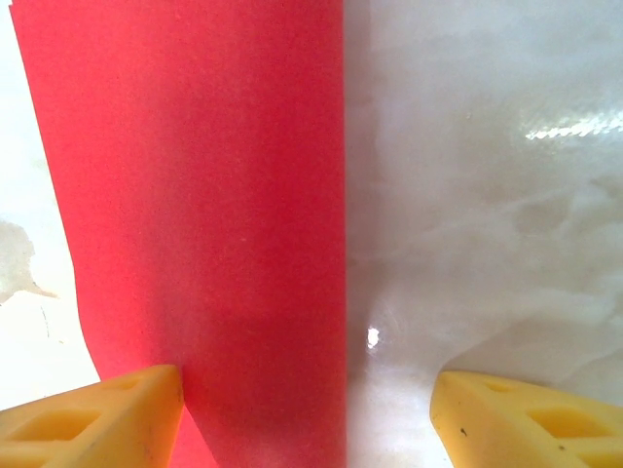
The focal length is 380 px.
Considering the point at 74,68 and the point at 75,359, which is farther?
the point at 75,359

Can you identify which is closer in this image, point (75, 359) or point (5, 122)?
point (5, 122)

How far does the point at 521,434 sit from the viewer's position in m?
0.06

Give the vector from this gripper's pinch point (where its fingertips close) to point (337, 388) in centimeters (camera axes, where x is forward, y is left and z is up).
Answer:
(0.1, -0.6, -0.2)

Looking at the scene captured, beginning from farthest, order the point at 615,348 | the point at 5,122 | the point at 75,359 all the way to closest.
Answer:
the point at 75,359 > the point at 5,122 > the point at 615,348

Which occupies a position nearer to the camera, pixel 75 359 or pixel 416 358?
pixel 416 358

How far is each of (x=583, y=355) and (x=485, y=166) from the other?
4.3 centimetres

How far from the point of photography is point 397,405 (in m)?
0.09

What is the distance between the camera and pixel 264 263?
85mm

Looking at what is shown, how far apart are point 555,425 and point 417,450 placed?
0.04 m

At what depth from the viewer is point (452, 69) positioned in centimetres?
6.7

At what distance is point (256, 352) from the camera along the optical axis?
93 millimetres

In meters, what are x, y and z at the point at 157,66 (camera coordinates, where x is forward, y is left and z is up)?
(0.080, 0.033, 0.036)

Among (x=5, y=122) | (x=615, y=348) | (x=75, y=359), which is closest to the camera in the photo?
(x=615, y=348)

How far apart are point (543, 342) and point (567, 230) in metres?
0.02

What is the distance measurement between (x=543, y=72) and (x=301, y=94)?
42 millimetres

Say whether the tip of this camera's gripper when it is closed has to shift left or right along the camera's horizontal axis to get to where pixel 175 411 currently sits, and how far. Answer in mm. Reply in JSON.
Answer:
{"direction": "left", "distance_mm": 33}

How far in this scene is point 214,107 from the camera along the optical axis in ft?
0.26

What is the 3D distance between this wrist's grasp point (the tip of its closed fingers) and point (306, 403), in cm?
0.7

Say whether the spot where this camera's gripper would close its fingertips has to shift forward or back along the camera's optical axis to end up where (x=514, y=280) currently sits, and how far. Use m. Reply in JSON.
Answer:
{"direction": "back", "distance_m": 0.018}

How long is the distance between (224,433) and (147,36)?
100 millimetres

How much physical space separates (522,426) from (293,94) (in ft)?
0.23

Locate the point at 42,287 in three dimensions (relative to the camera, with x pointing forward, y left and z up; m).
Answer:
(0.114, 0.081, -0.015)

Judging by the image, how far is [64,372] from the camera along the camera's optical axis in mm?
123

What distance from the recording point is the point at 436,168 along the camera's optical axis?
0.239 feet

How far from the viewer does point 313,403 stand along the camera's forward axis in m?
0.10

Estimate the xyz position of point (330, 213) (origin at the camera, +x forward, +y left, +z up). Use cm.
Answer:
(8.1, -0.4, 0.5)
